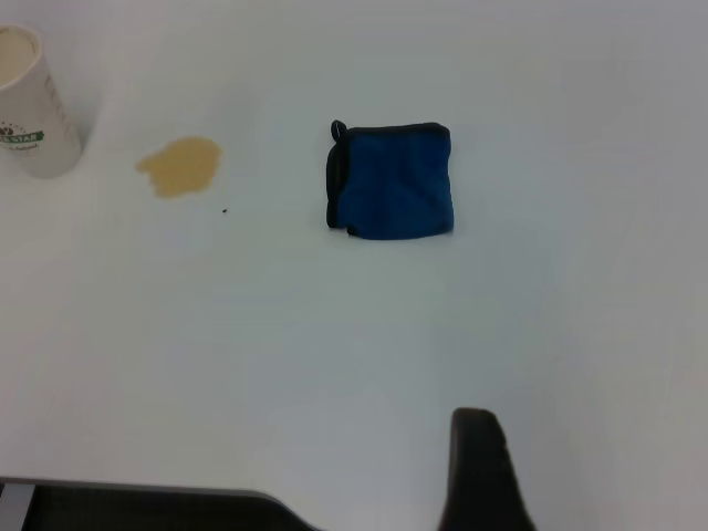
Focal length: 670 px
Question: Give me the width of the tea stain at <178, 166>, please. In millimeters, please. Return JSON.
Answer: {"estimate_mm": 73}

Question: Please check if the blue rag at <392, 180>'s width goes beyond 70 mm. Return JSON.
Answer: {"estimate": true}

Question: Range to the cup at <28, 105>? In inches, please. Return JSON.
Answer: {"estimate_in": 21.7}

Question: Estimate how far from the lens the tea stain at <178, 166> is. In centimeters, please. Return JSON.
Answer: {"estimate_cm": 64.0}

